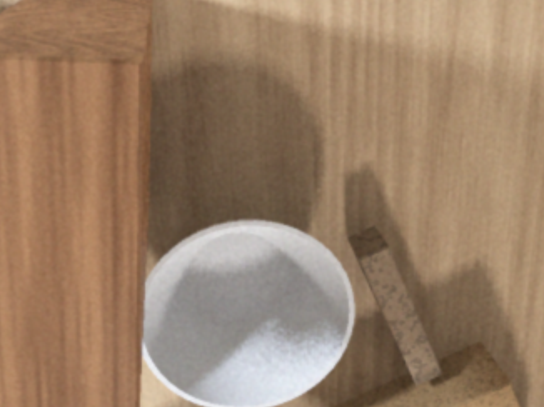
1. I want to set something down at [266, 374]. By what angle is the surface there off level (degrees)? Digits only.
63
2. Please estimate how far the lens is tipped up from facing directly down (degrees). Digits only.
24
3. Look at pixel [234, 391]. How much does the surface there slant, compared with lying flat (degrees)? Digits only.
67
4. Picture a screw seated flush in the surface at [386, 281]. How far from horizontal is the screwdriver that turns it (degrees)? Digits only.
90
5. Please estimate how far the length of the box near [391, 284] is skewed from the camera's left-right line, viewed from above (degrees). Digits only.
66
